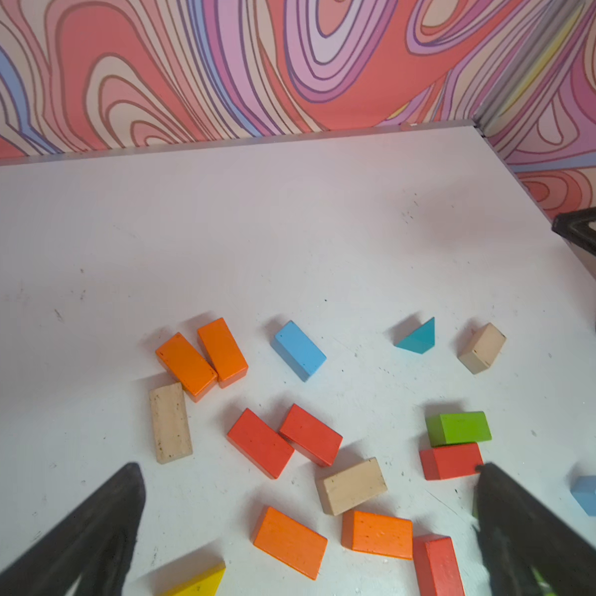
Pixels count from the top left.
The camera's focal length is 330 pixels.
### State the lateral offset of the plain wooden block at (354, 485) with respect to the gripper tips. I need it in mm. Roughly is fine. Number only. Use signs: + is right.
+47

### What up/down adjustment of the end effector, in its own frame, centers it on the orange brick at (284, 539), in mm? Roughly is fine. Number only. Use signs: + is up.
-213

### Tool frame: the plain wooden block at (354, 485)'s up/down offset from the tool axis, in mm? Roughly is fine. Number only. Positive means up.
-205

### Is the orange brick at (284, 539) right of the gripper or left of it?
left

